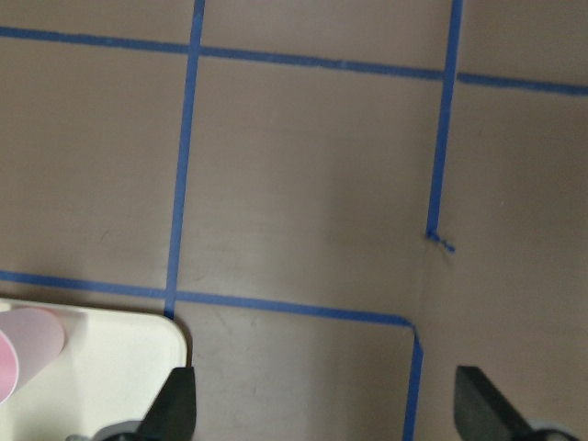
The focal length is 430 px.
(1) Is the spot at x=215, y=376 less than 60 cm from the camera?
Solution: Yes
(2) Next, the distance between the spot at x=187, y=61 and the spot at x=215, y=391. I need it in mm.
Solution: Roughly 320 mm
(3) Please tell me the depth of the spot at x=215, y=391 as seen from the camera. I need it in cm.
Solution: Roughly 40.8 cm
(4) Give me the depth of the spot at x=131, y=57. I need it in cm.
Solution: Roughly 41.6 cm
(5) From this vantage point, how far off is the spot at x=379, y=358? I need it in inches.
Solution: Roughly 16.0 in
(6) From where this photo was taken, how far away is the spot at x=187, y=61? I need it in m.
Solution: Roughly 0.414 m
